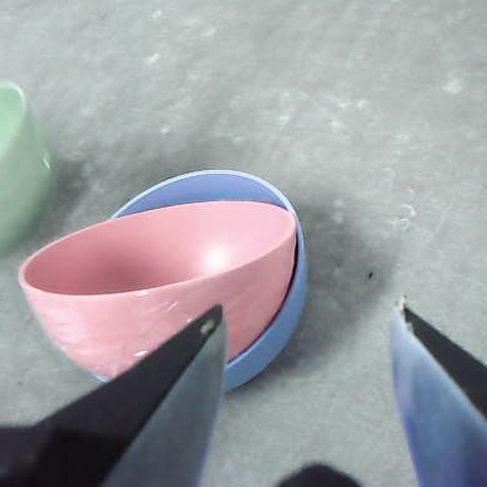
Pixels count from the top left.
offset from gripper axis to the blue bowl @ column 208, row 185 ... 6.8 cm left / 5.1 cm down
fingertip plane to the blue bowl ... 24.8 cm
